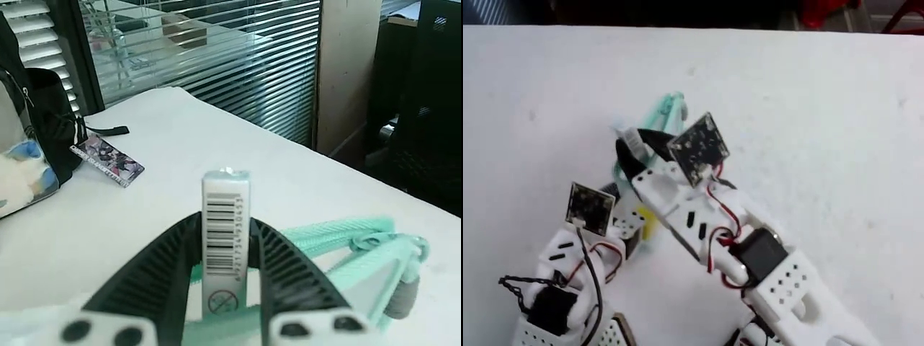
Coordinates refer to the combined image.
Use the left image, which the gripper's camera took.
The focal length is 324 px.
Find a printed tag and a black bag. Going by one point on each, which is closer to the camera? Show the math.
Printed tag: pixel (108, 160), depth ≈ 47.2 cm
Black bag: pixel (43, 101), depth ≈ 41.5 cm
Compare the depths: 41.5 < 47.2
Closer: black bag
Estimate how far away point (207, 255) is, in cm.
12.6
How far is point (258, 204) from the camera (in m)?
0.436
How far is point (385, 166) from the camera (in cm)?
73.5
